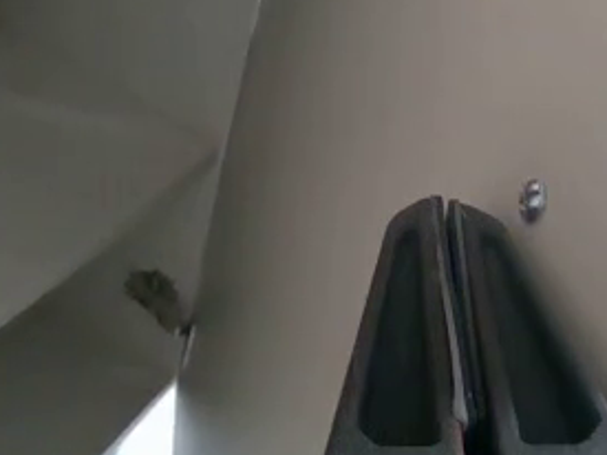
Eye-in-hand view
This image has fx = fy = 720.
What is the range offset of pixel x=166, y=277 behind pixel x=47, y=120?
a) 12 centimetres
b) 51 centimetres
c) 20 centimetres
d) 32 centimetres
a
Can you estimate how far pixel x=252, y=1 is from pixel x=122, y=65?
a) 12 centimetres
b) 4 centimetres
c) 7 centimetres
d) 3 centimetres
a
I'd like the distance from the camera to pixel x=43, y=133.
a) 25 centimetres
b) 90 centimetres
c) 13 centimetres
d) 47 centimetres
d
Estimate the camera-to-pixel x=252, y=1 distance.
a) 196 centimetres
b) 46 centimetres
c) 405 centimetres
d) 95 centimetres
b
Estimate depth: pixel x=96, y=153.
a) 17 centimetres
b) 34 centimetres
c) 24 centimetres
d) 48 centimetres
d
